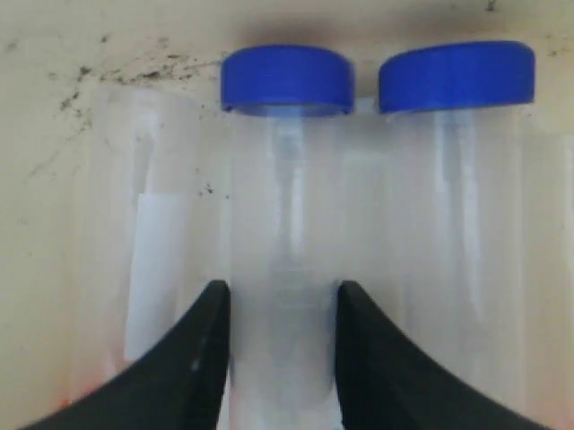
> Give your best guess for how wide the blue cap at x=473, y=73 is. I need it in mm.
Somewhere near 13 mm.
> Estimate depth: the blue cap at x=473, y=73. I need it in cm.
Its depth is about 8.8 cm.
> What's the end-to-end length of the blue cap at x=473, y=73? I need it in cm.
I'd put the blue cap at x=473, y=73 at 3.1 cm.
